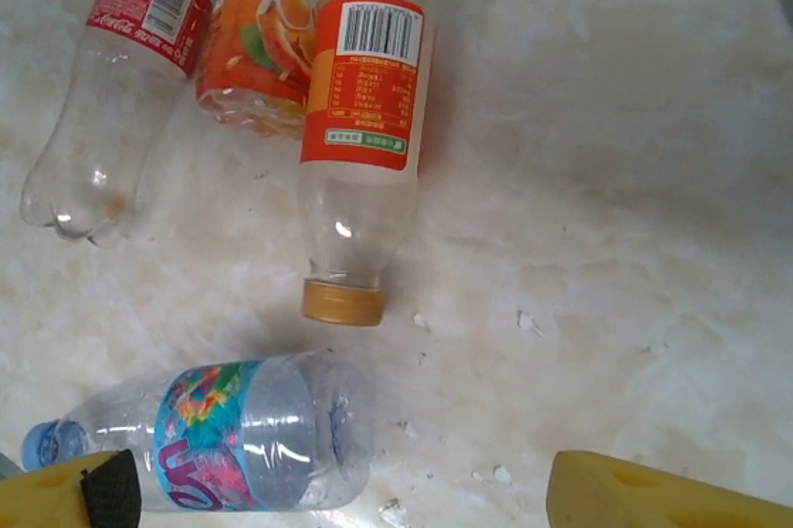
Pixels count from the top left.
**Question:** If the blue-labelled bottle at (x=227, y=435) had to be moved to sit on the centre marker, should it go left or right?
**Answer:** right

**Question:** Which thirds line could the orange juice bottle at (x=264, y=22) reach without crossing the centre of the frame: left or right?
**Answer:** left

